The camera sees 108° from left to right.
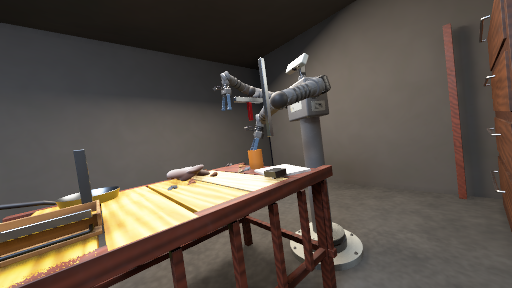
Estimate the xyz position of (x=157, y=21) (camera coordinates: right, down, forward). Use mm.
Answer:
(-1345, -1672, 2578)

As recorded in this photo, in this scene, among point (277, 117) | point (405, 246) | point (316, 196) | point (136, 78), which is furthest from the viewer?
point (277, 117)

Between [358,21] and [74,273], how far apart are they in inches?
139.98

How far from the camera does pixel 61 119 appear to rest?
252.8 centimetres

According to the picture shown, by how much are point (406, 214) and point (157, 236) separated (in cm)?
224.7

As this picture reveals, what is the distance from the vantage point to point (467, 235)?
1.423m

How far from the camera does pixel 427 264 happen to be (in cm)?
119.5

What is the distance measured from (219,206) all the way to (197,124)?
334.8 cm

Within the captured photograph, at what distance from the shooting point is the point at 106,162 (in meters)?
2.806

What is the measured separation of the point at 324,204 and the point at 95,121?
327.7 cm

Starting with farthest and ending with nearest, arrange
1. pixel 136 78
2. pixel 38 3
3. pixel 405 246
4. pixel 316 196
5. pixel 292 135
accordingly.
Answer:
pixel 292 135 → pixel 136 78 → pixel 38 3 → pixel 405 246 → pixel 316 196

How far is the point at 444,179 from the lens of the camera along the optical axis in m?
2.209

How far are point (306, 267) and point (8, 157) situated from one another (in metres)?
3.447

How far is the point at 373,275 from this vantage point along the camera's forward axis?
1.163 m

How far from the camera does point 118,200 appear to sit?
902 mm

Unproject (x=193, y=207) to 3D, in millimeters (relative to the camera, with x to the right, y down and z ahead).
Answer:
(-218, 221, 657)

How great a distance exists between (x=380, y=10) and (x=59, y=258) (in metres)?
3.543

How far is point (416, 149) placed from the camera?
2.368 m

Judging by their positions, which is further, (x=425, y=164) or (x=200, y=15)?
(x=200, y=15)

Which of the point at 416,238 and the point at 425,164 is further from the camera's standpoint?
the point at 425,164

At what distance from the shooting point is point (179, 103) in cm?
355.3

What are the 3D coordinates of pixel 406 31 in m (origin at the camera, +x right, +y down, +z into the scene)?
(1.839, -1.374, 2.307)

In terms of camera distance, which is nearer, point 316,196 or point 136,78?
point 316,196
